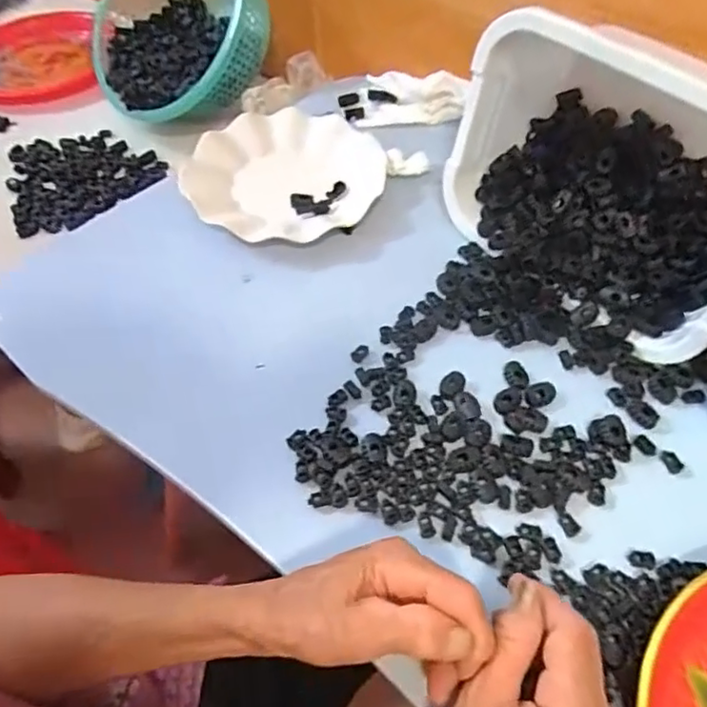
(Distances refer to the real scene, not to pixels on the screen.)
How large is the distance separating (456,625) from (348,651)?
54 mm

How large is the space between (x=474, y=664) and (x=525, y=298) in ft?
0.95

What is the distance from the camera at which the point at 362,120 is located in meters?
0.68

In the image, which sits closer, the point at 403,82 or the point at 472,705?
the point at 472,705

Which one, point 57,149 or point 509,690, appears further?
point 57,149

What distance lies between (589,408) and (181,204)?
1.283 ft

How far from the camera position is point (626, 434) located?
16.52 inches

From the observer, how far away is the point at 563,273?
1.632 feet

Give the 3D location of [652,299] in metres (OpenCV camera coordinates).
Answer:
(0.237, -0.043, 0.484)

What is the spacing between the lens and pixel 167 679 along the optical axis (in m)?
0.47

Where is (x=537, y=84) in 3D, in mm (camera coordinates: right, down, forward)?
(161, -235, 527)

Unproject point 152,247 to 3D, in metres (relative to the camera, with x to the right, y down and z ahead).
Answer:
(-0.190, -0.101, 0.587)

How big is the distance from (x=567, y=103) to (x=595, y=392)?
0.903 ft

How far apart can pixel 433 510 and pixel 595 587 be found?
0.11 meters

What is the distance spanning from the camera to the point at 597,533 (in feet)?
1.29

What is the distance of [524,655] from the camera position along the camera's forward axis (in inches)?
11.79

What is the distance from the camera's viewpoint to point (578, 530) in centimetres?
39.3

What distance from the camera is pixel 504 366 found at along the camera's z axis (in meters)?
0.47

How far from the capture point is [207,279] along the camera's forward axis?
0.59m

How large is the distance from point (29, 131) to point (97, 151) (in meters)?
0.11

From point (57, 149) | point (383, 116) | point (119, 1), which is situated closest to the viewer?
point (383, 116)

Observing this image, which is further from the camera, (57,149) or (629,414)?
(57,149)

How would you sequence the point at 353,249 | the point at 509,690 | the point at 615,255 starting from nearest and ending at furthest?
1. the point at 509,690
2. the point at 615,255
3. the point at 353,249
